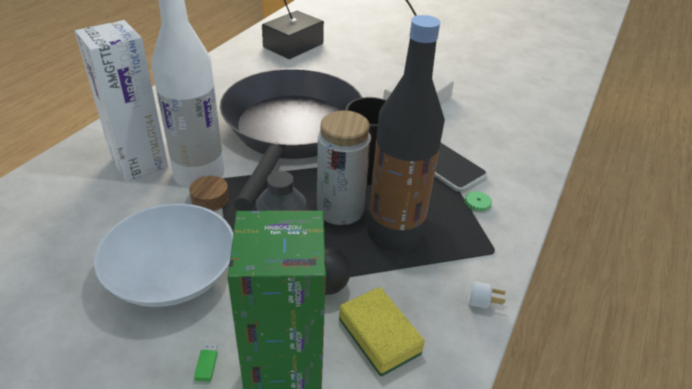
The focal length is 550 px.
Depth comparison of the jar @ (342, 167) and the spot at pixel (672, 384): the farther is the spot at pixel (672, 384).
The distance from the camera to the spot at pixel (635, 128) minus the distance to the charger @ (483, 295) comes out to 1.527 metres.
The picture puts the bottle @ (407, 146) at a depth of 0.620 metres.
